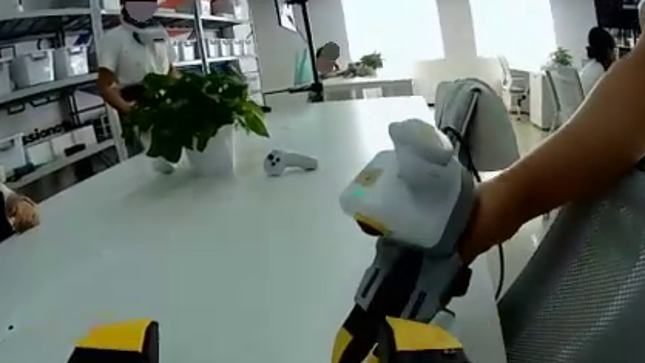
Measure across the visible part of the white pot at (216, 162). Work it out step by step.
Physical span ≈ 12.9 cm
Edge pixels: (185, 150), (233, 150)
Span in the image = 233 − 185 = 48 px
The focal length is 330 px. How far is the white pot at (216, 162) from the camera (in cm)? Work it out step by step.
Depth = focal length × physical span ÷ span in the image = 330 × 12.9 ÷ 48 = 88.7 cm
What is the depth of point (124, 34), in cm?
134.1
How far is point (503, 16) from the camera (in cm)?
410.0
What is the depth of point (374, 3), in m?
4.87
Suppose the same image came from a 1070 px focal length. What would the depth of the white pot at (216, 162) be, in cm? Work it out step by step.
Depth = focal length × physical span ÷ span in the image = 1070 × 12.9 ÷ 48 = 287.6 cm
